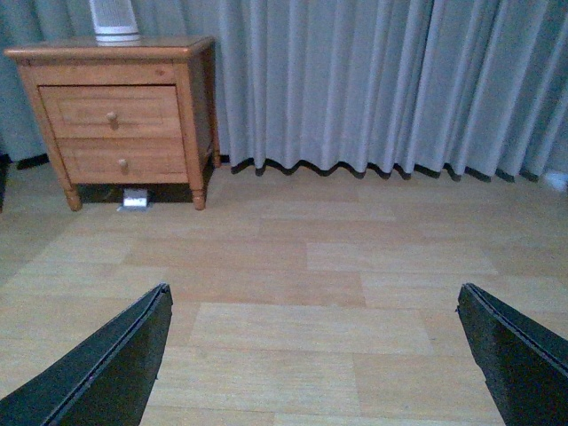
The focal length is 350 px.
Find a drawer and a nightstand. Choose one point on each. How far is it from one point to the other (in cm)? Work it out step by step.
Drawer: at (82, 111), depth ≈ 100.6 cm
Nightstand: at (125, 111), depth ≈ 100.6 cm
Difference in the image plane ≈ 12.6 cm
Depth difference = 100.6 − 100.6 = 0.0 cm
Distance = √(difference in the image plane² + depth difference²) = √(12.6² + 0.0²) = 12.6 cm
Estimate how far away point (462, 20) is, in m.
1.118
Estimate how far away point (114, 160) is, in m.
1.089
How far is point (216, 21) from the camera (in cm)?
117.9
